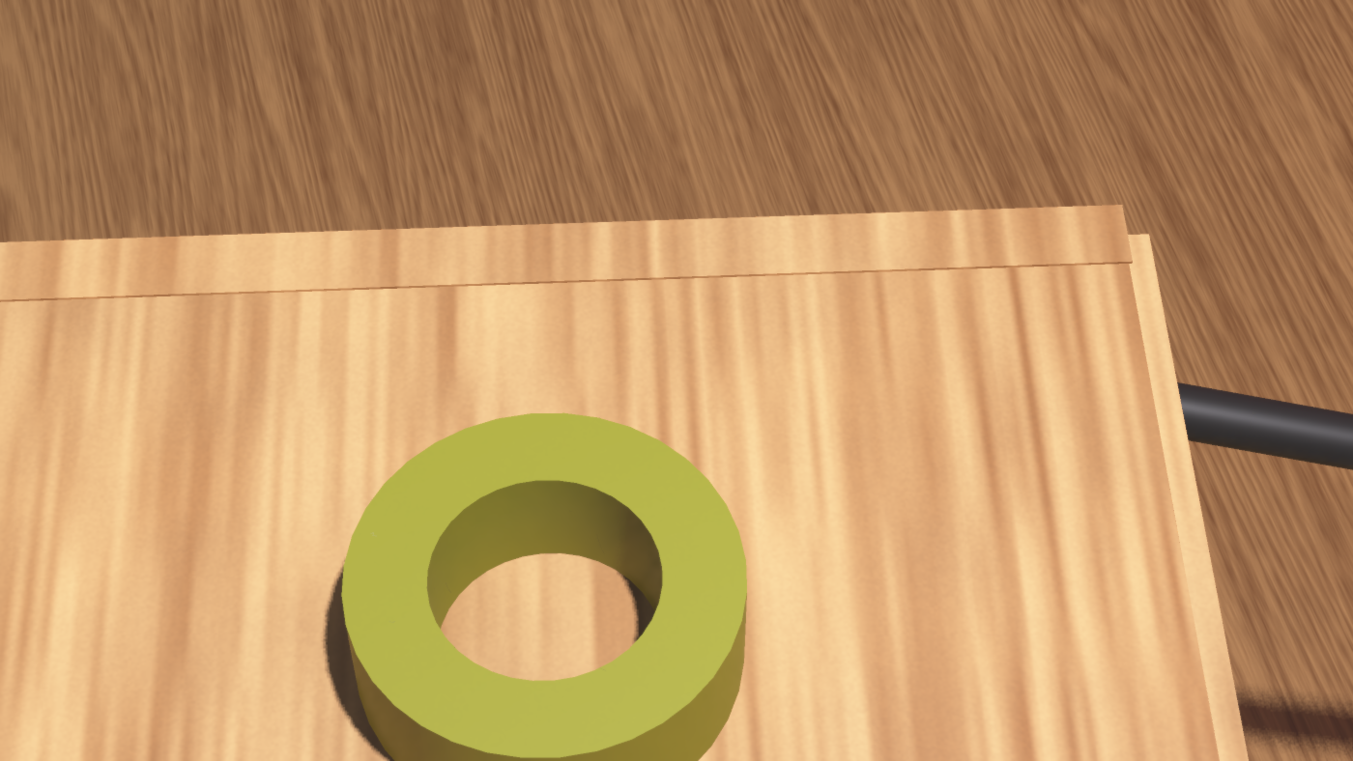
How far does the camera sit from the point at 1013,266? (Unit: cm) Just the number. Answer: 42.1
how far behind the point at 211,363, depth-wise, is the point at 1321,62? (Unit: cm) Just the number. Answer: 55.7
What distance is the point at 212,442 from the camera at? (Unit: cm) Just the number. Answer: 40.2
